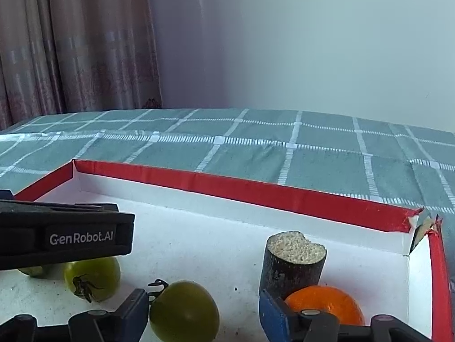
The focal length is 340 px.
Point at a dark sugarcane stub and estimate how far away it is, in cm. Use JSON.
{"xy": [293, 262], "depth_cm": 17.1}
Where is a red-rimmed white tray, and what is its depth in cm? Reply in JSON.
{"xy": [204, 229], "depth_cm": 25.8}
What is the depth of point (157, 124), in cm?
51.1
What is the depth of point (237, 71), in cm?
108.9
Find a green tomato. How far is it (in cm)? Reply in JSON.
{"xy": [184, 317], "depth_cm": 15.8}
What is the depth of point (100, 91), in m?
1.131
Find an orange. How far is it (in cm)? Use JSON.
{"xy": [333, 300], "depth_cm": 14.6}
